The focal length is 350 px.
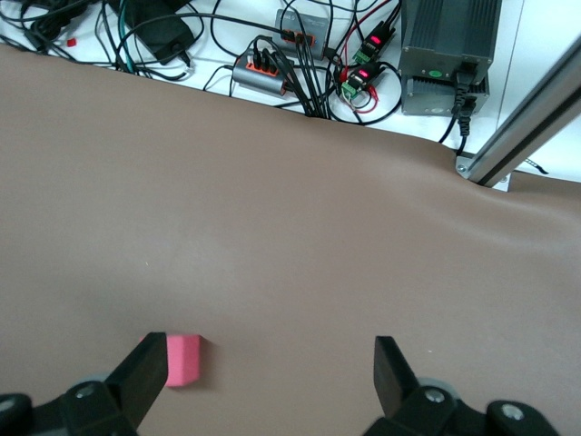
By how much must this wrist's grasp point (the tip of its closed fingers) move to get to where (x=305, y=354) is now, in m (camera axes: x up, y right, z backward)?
(-0.121, 0.027, -0.321)

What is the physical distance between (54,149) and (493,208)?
2.394ft

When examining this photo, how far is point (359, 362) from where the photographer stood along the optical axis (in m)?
0.476

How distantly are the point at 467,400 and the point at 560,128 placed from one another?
343mm

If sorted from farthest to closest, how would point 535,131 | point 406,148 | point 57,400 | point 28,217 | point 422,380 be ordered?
1. point 28,217
2. point 406,148
3. point 422,380
4. point 535,131
5. point 57,400

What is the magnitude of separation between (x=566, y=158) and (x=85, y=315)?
76.9cm

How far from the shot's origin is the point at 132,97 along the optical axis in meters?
0.631

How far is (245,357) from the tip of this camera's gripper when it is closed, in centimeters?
35.6

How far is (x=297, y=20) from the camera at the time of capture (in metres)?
0.578

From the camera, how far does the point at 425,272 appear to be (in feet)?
1.636

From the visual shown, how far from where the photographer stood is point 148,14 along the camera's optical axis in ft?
2.132

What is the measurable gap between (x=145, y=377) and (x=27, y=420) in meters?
0.037

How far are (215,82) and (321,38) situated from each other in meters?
0.201

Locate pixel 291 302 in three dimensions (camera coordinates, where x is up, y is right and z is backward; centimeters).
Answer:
(-11.5, -0.2, -50.7)

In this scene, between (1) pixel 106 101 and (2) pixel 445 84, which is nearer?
(2) pixel 445 84

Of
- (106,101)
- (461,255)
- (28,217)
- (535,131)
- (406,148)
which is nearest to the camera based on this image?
(535,131)

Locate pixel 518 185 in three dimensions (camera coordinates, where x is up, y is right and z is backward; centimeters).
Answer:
(5.3, 33.2, -51.3)

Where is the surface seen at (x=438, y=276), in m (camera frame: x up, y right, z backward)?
(-0.077, 0.206, -0.495)

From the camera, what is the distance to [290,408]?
1.538 ft

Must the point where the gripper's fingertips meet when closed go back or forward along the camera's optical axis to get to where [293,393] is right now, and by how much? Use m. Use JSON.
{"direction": "forward", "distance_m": 0.309}

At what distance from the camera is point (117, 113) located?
24.59 inches

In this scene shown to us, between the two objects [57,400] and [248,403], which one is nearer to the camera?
[57,400]

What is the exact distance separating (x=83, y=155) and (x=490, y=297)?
2.246ft

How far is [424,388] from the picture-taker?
0.359 ft

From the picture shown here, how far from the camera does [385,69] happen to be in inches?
23.80

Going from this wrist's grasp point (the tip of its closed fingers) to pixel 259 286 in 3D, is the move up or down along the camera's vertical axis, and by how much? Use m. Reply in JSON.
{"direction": "down", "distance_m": 0.032}

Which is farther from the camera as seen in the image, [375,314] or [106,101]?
[106,101]
